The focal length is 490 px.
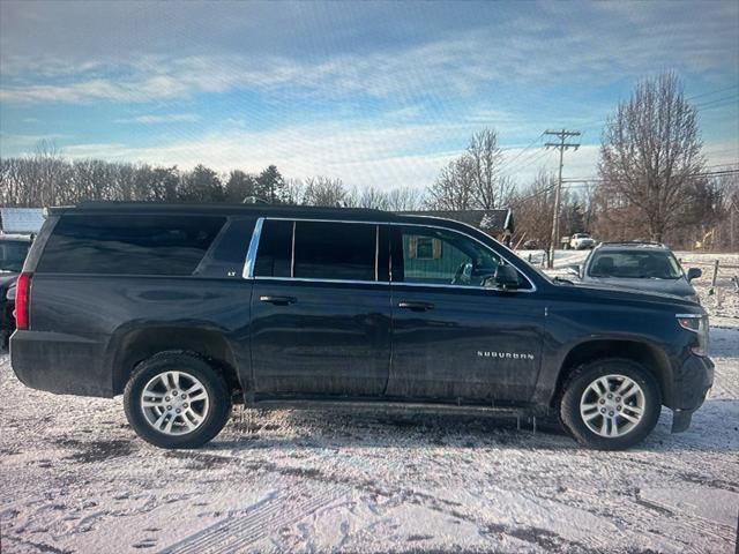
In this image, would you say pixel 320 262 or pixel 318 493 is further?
pixel 320 262

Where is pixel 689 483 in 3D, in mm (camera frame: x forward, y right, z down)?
(3680, 2407, 1549)

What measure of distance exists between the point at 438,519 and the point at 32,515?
2.57m

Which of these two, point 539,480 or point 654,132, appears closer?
point 539,480

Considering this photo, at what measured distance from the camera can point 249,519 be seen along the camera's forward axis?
3084 mm

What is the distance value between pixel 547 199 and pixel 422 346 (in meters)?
47.1

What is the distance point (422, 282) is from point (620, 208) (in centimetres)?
2445

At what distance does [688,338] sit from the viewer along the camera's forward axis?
13.8ft

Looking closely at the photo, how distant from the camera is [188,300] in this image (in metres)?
4.11

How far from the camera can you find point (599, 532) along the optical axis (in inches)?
119

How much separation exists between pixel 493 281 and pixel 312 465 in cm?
213

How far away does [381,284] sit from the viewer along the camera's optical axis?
13.8ft

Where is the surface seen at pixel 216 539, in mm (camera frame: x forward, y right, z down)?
(2879, -899, 1544)

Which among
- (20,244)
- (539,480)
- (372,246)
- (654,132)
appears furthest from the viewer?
(654,132)

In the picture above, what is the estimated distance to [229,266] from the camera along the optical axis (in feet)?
13.7

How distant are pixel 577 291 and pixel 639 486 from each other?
157 cm

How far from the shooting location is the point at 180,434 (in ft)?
13.5

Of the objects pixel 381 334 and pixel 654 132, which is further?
pixel 654 132

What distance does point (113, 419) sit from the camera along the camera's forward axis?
4781mm

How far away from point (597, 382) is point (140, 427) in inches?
154

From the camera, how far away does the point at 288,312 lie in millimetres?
4117

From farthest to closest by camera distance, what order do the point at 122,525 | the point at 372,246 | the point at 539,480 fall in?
the point at 372,246 → the point at 539,480 → the point at 122,525

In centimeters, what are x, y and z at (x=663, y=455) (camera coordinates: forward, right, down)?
(416, 249, 151)
